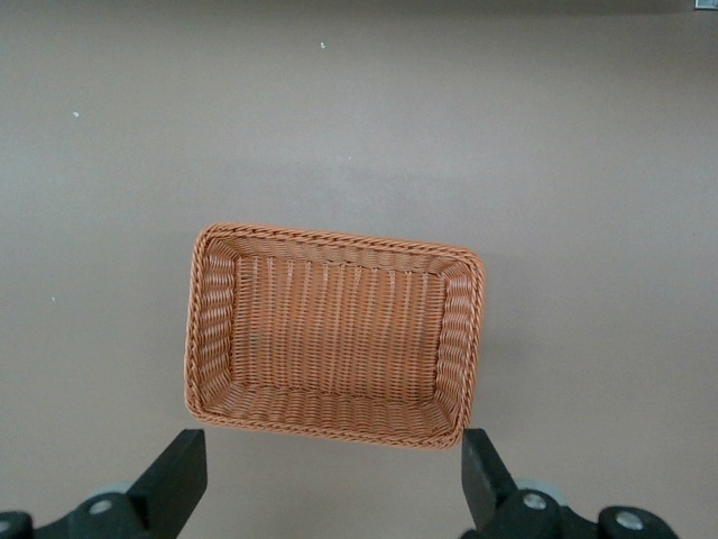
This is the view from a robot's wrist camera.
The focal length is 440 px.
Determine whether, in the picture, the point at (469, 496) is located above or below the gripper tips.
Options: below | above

below

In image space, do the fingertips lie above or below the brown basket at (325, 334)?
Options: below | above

below

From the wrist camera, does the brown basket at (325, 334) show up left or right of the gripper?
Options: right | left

left

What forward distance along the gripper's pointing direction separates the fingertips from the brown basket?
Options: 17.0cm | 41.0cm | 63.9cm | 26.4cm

41.0cm

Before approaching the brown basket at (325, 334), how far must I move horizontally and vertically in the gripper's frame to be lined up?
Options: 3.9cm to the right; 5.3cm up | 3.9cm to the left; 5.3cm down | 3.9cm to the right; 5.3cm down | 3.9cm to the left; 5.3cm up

3.9cm to the left; 5.3cm down

